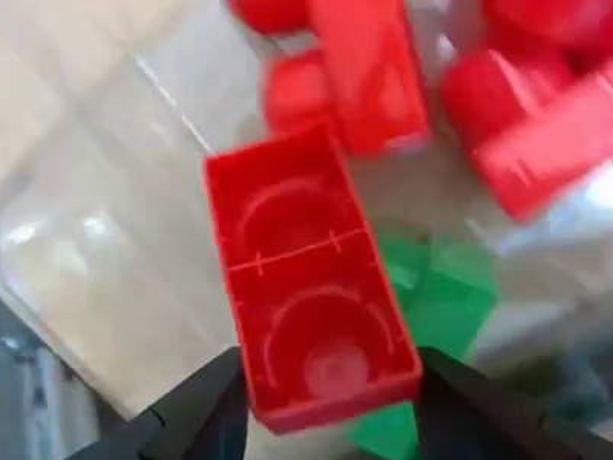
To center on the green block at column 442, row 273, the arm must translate right.
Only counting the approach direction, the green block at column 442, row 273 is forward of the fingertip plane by 2.5 centimetres.
